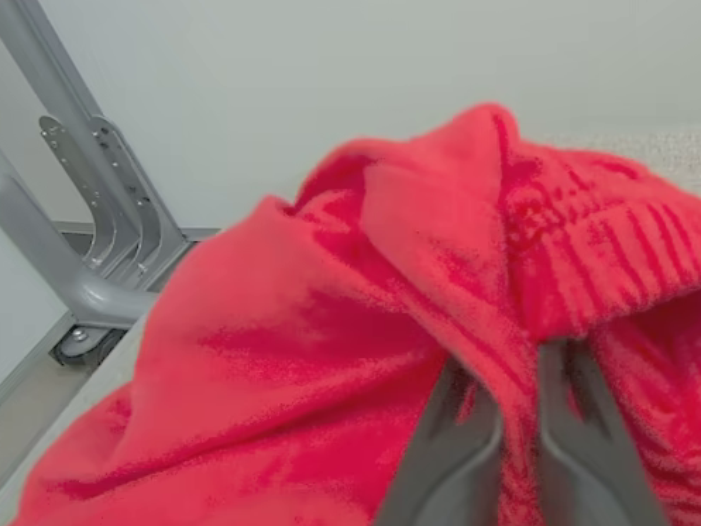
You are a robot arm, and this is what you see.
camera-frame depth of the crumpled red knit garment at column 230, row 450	0.13 m
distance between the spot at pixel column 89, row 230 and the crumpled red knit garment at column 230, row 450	0.72 m
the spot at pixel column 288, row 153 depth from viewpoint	0.67 m
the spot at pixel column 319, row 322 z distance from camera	0.12 m
